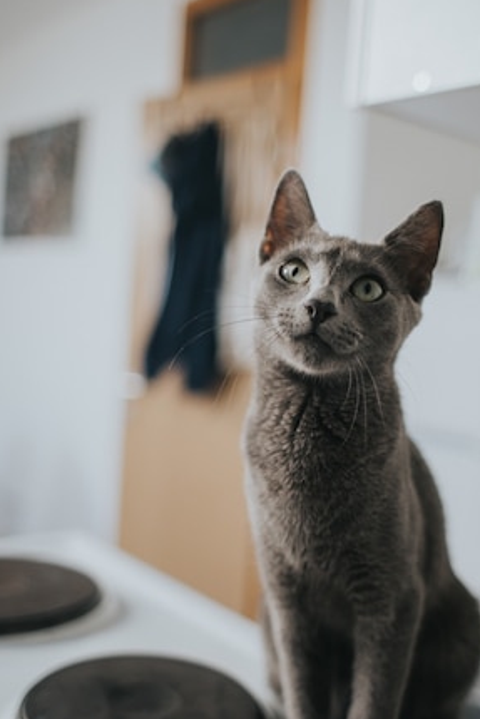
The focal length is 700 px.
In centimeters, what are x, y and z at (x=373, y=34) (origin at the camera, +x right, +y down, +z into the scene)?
(12, -29, 62)

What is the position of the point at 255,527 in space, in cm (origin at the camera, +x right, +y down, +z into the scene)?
(1, 15, 61)

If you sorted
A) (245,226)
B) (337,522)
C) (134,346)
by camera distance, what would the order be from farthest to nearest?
1. (134,346)
2. (245,226)
3. (337,522)

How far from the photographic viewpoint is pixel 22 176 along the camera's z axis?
4.07 m

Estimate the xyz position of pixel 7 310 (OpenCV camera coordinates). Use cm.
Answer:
(-137, -29, 423)

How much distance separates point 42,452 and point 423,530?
3.40 m

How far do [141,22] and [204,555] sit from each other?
237 centimetres

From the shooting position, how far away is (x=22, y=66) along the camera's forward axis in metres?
4.14

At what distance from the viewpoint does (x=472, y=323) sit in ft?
6.13

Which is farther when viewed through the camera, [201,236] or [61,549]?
[201,236]

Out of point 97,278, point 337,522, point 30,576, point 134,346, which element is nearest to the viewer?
point 337,522

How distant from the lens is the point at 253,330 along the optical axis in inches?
23.7

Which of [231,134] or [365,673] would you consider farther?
[231,134]

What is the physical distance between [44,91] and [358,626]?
393 cm

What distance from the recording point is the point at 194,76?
9.18 feet

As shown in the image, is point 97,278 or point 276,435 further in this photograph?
point 97,278

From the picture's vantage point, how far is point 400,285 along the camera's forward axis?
1.75ft

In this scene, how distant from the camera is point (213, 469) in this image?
7.03 feet

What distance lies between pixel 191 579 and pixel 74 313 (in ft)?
5.98

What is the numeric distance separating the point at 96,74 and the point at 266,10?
4.25 feet

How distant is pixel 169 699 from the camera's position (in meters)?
0.64

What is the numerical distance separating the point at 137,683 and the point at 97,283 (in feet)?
9.48

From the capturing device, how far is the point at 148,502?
241cm
